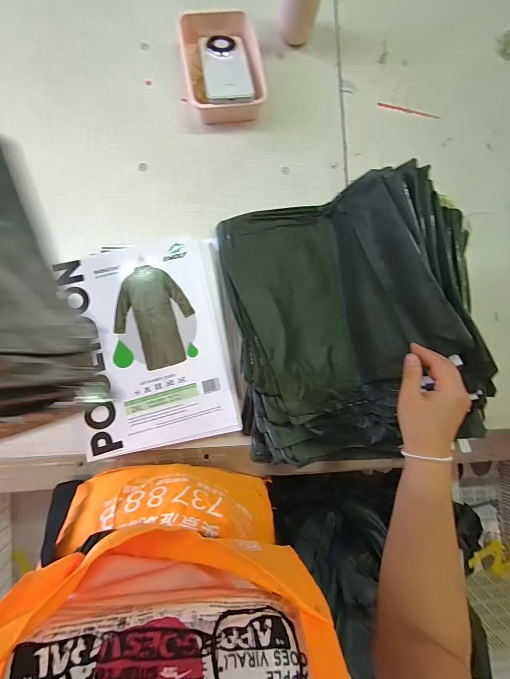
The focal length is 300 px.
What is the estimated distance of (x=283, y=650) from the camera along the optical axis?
17.6 centimetres

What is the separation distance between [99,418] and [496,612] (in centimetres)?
168.0

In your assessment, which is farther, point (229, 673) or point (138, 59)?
point (138, 59)

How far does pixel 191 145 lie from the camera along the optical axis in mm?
509

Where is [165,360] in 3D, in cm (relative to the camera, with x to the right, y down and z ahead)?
(-13.1, 3.1, 43.6)

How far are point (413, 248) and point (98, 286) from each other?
0.436 metres

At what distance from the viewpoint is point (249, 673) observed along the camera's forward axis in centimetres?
16.3

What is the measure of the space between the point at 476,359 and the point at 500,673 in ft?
4.563

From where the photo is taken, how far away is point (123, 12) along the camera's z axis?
0.525 metres

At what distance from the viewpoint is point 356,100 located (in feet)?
1.801

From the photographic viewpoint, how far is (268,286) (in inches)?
18.06

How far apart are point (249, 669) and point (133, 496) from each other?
0.234 meters

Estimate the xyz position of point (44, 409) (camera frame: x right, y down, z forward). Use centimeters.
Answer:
(-16.9, 5.7, 24.0)

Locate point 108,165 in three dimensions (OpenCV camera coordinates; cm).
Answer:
(-24.2, -28.6, 49.1)

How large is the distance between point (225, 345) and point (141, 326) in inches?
4.95

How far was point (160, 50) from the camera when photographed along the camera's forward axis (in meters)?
0.515

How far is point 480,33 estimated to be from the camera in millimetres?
573

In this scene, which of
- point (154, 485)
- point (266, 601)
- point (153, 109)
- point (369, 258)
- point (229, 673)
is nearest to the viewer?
point (229, 673)

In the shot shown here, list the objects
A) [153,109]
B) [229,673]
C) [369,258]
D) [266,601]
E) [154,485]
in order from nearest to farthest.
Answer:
[229,673]
[266,601]
[154,485]
[369,258]
[153,109]

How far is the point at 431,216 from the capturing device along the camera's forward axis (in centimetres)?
38.0

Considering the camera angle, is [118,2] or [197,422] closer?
[197,422]

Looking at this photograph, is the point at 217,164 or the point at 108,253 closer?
the point at 108,253

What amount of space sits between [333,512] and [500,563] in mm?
1033
